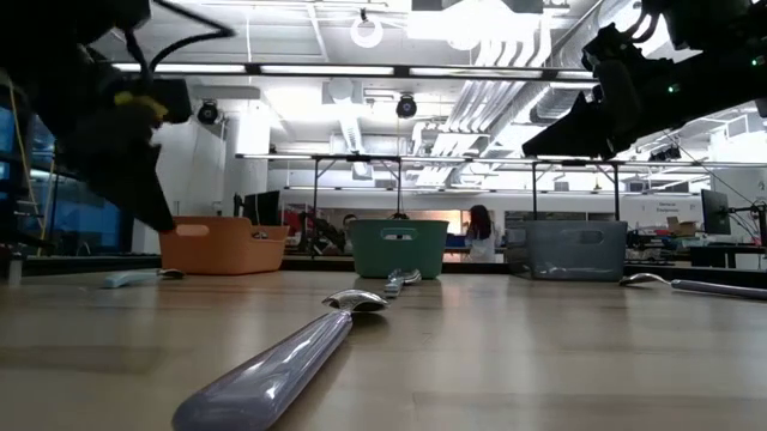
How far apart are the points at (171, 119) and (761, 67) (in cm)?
52.6
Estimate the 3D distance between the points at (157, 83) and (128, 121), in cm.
9.1
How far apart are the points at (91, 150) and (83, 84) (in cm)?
9.2
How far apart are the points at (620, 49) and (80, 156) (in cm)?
43.9
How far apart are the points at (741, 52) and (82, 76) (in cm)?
54.1
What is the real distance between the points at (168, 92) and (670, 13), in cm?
46.2
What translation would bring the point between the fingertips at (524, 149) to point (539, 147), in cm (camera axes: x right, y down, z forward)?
1.1, 0.1, -1.5
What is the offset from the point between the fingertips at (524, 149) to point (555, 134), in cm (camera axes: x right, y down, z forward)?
2.3, -1.0, -2.7
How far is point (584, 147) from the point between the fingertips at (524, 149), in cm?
6.3
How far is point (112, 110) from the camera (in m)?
0.264
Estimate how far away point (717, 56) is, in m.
0.338
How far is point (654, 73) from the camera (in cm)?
36.3
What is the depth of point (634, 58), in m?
0.361
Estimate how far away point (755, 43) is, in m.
0.327
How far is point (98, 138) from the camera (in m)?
0.259
